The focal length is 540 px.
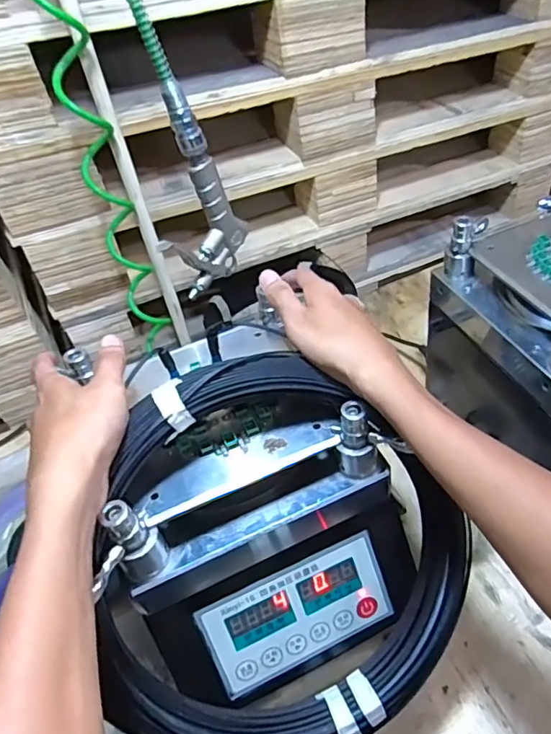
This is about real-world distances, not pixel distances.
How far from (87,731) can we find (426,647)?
267 mm

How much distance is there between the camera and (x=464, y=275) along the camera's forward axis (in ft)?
1.91

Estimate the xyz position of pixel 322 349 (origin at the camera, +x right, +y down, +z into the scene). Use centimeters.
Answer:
(3.7, -1.2, 39.7)

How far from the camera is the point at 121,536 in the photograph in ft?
1.20

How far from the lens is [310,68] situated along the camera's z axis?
816 mm

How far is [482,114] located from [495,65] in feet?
0.36

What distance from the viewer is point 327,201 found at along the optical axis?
3.126ft

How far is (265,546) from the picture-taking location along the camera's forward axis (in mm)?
552

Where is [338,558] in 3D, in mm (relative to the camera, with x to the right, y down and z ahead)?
(55, 162, 446)

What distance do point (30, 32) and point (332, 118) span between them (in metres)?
0.41

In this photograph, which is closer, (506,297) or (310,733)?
(310,733)

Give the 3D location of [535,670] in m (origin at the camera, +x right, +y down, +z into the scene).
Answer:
(0.262, 0.307, 0.500)

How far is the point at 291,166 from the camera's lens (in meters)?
0.90

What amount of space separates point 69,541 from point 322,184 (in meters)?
0.77

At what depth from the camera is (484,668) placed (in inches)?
20.04

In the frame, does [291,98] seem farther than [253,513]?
Yes

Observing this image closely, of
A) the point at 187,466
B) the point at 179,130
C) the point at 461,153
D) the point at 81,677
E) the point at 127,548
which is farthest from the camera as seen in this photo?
the point at 461,153

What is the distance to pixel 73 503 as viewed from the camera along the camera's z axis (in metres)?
0.32

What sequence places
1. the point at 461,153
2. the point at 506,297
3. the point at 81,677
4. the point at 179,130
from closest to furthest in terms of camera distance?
1. the point at 81,677
2. the point at 179,130
3. the point at 506,297
4. the point at 461,153

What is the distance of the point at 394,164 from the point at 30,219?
70.9cm

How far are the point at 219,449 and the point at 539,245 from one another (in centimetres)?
38.4

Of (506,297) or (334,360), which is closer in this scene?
(334,360)

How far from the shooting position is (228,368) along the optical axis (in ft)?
1.31
